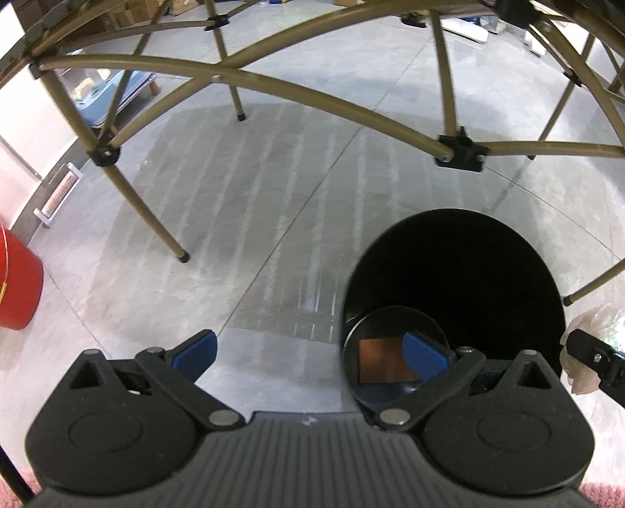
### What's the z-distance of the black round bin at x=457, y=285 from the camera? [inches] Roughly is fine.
14

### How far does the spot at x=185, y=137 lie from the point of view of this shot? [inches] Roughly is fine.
28

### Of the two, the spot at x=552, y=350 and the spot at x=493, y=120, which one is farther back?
spot at x=493, y=120

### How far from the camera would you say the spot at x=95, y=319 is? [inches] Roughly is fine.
20

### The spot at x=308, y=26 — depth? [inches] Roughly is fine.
6

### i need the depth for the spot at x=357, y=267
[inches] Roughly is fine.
9

